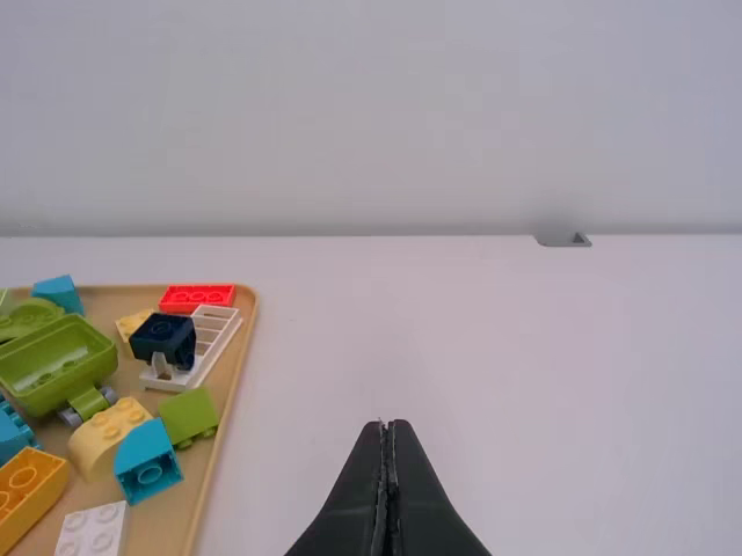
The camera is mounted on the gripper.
| fingertip aim correction toward the wooden tray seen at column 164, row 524 | 12.5 cm to the left, 16.6 cm down |
| the yellow block seen at column 35, row 477 fingertip range | 26.8 cm |
| the red block seen at column 183, row 298 distance from viewpoint | 43.3 cm |
| end effector lateral offset to the red block seen at column 183, row 298 | 19.0 cm to the left |
